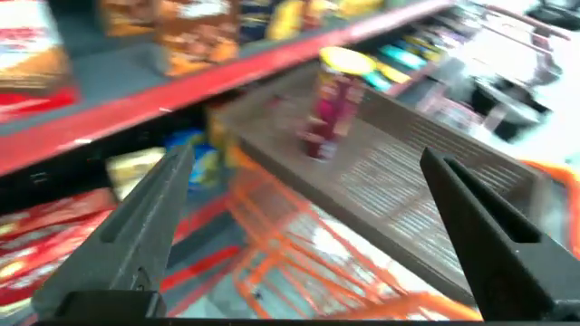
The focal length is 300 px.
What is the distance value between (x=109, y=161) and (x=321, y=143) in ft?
1.633

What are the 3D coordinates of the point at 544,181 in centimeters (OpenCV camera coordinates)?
(47.0, 3.3, 53.2)

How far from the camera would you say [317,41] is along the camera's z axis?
0.692 meters

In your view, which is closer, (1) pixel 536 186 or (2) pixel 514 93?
(1) pixel 536 186

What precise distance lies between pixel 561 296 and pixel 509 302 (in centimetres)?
1.3

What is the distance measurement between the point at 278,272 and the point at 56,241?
75.1cm

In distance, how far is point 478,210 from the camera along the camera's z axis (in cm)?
8.7

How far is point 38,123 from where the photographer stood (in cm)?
36.6

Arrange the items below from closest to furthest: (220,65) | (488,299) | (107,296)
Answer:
(107,296), (488,299), (220,65)

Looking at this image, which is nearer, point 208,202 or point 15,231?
point 15,231

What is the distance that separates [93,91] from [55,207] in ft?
1.046

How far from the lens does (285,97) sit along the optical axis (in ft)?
2.169

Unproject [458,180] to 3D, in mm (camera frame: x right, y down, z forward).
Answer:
(58, 6, 99)

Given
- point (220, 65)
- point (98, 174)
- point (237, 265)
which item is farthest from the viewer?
point (237, 265)

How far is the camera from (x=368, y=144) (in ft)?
2.133

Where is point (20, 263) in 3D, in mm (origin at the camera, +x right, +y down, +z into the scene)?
(-468, 178, 527)

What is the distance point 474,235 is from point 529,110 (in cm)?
232.0

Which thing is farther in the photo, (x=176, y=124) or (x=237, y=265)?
(x=237, y=265)

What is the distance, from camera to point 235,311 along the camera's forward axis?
1.017 metres

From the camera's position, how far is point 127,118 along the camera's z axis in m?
0.437

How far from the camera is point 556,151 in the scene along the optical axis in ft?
6.378

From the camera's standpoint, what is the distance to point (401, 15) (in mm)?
942

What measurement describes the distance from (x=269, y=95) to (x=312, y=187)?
9.60 inches
